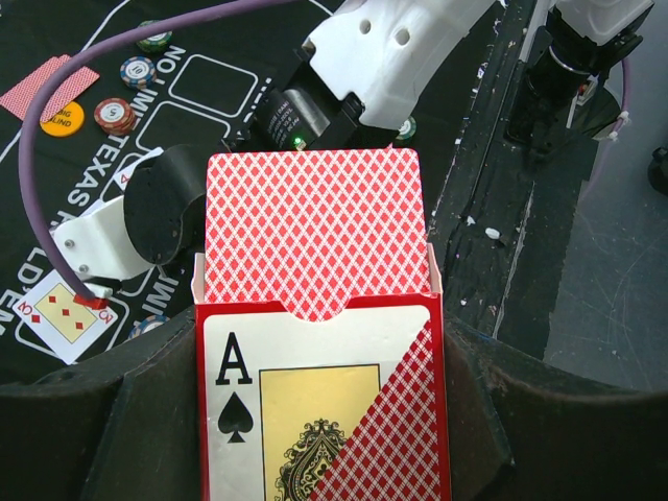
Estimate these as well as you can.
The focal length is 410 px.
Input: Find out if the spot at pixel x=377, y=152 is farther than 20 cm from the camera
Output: no
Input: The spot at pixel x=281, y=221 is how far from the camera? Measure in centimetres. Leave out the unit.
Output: 11.6
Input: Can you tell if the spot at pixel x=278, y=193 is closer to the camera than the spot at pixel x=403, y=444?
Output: no
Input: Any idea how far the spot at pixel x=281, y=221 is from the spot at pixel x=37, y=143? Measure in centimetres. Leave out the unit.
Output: 48.7
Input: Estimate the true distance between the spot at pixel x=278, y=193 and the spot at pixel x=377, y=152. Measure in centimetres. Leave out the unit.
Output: 3.3
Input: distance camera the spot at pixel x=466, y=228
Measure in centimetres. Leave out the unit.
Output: 46.9
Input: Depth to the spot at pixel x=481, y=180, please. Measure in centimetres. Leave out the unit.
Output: 48.9
